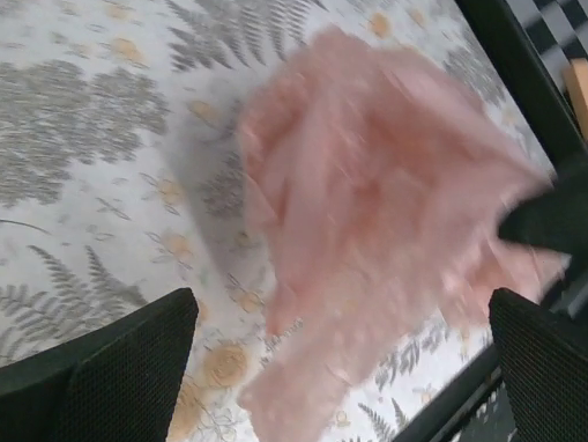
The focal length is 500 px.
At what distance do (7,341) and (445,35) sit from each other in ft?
1.364

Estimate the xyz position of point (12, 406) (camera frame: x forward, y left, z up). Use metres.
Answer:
(0.073, 0.039, -0.026)

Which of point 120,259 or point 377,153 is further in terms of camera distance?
point 120,259

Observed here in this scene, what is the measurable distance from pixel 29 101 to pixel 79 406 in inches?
10.46

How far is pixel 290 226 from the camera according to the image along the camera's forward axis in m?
0.237

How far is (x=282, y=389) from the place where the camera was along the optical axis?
0.680 feet

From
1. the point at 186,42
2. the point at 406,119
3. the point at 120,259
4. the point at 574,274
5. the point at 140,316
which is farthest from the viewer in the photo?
the point at 574,274

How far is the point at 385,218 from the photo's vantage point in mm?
213

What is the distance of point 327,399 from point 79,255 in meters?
0.174

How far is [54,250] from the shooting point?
11.61 inches

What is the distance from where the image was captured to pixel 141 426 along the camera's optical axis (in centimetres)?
11.4

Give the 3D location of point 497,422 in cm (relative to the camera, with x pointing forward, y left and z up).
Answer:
(38.4, -16.6, -16.5)

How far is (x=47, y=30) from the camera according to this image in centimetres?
31.9

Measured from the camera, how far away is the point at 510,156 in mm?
181

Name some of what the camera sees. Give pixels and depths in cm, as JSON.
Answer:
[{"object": "bag", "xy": [369, 213], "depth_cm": 22.0}]

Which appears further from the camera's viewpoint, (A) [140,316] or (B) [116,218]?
(B) [116,218]

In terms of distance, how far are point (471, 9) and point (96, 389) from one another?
1.573ft

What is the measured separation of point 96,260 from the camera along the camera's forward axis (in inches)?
11.88
